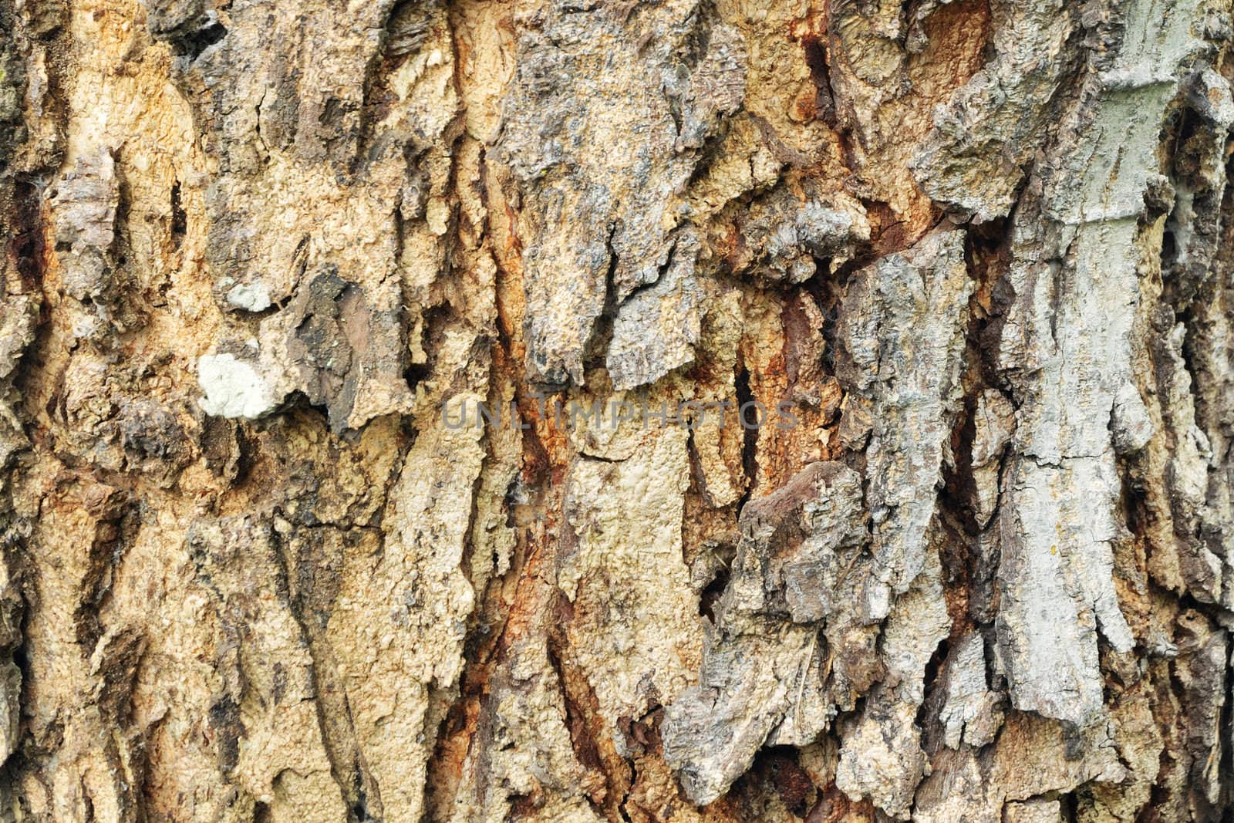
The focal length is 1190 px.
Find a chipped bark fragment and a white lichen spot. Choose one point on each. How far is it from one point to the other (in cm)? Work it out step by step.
Chipped bark fragment: at (907, 390), depth ≈ 37.8 cm
White lichen spot: at (232, 388), depth ≈ 38.4 cm
Offset across the image ≈ 21.7 cm
Depth offset = 38.4 - 37.8 = 0.6 cm
Straight-line distance = √(offset across the image² + depth offset²) = √(21.7² + 0.6²) = 21.7 cm
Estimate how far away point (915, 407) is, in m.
0.379
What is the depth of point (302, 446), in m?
0.393
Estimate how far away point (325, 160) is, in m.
0.384
